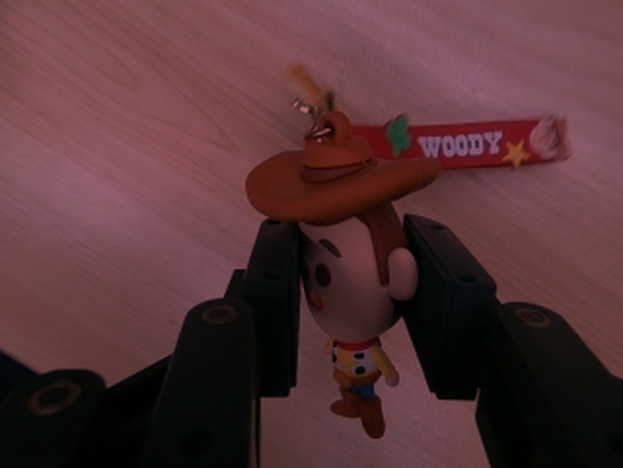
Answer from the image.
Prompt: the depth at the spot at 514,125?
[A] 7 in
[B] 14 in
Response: A

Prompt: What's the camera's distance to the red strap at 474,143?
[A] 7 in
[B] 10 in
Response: A

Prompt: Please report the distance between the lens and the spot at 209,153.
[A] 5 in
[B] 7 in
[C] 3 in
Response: B

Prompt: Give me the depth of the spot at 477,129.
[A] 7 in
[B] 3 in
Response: A

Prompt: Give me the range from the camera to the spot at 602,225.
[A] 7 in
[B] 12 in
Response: A

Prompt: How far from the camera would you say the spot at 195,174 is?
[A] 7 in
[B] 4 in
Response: A

